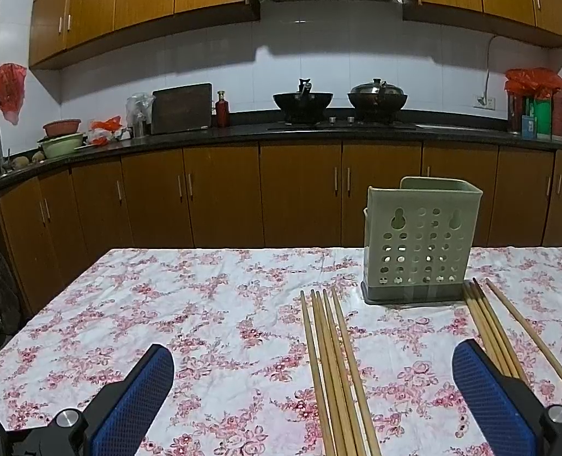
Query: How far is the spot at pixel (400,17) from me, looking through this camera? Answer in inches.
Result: 67.0 inches
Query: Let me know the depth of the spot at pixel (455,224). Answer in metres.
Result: 0.345 metres
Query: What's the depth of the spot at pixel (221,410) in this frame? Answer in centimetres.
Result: 24.6 centimetres
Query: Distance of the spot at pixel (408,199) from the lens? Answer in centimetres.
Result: 33.7 centimetres
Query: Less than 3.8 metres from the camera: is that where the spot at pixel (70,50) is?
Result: yes
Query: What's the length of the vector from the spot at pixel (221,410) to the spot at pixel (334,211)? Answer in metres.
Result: 1.385 metres
